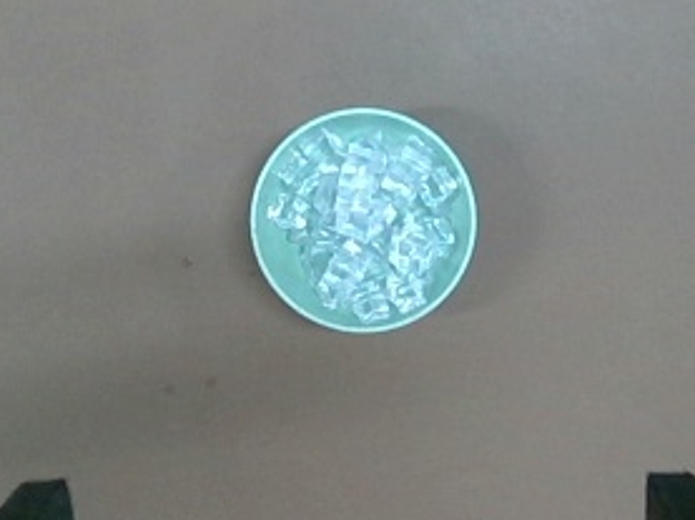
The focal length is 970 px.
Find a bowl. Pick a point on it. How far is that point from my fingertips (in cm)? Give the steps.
Where the fingertips would meet: pixel (360, 493), depth ≈ 16.4 cm
Bowl: pixel (282, 262), depth ≈ 59.3 cm
Forward = object depth - fingertip depth = 59.3 - 16.4 = 42.9 cm
Right of the fingertips ≈ -7.6 cm
Down from the fingertips ≈ 1.5 cm
Distance = √(forward² + right² + down²) = √(42.9² + (-7.6)² + 1.5²) = 43.6 cm
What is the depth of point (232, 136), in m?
0.629
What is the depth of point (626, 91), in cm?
63.1
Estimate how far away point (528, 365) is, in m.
0.640
